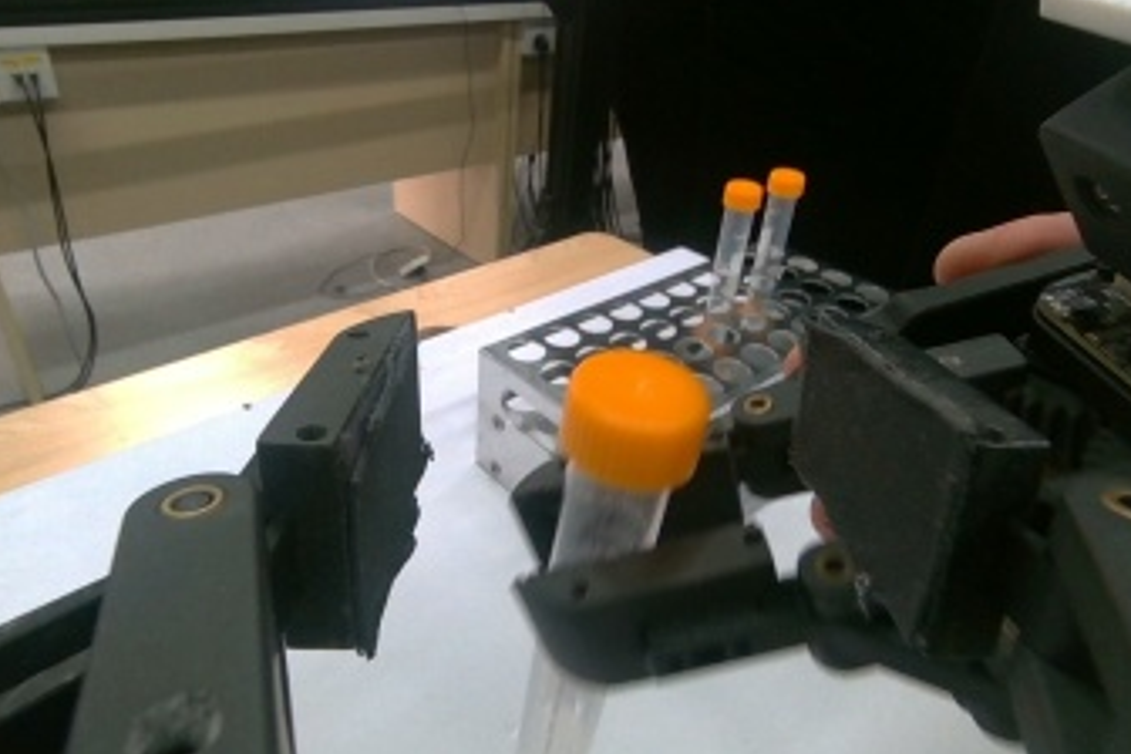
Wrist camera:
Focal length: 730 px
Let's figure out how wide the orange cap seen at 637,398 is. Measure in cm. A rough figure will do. 2
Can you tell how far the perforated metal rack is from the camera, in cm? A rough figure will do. 39
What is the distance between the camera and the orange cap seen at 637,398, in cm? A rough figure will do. 10
